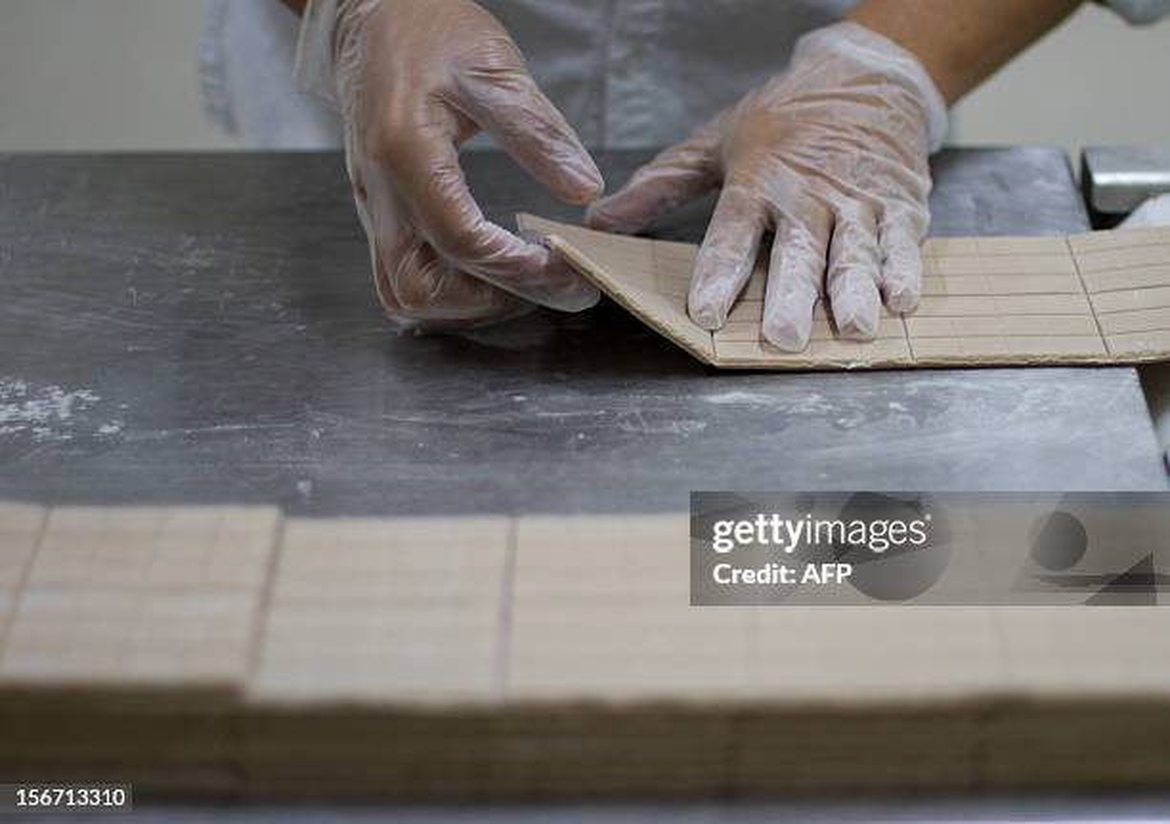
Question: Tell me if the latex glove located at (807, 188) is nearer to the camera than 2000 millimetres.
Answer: Yes.

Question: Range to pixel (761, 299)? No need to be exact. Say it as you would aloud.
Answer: One thousand thirty-five millimetres.

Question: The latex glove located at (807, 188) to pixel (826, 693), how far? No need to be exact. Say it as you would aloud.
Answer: Three hundred seventeen millimetres.

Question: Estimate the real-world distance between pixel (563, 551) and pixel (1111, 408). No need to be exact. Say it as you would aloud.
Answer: Two hundred eighty millimetres.

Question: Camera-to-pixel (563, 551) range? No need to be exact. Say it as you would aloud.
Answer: Nine hundred ten millimetres.

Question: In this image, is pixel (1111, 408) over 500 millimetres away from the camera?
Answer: Yes.

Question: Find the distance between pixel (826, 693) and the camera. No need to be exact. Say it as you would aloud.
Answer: Eight hundred sixty-two millimetres.

